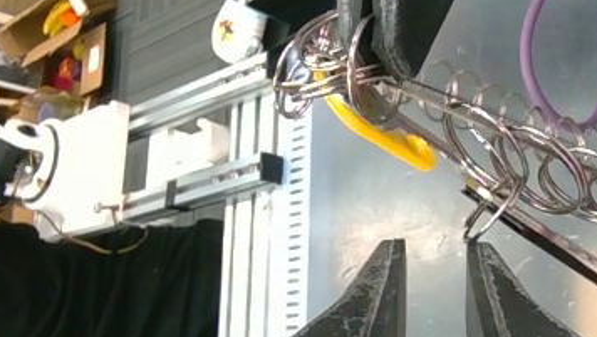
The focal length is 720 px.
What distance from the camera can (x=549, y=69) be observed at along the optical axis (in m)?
0.541

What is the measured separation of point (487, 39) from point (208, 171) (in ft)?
1.123

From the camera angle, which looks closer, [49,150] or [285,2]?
[285,2]

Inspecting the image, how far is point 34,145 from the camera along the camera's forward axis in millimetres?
900

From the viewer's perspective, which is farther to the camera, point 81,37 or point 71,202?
point 81,37

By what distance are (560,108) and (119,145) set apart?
0.572 meters

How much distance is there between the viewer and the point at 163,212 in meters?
0.866

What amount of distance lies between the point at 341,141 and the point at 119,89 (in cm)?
215.0

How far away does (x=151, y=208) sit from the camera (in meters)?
0.866

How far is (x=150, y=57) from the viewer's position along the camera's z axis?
2.627 m

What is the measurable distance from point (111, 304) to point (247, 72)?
397mm

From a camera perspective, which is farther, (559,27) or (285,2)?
(285,2)

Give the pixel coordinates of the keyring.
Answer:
(576, 178)

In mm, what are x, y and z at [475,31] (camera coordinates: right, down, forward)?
(152, -118, 604)

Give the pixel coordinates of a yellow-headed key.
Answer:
(383, 128)

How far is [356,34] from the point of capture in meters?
0.138

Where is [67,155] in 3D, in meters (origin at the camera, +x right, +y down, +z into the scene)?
(-0.261, -0.016, 0.911)

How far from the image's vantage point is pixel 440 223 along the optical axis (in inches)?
23.14

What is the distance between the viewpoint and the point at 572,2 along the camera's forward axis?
1.763ft
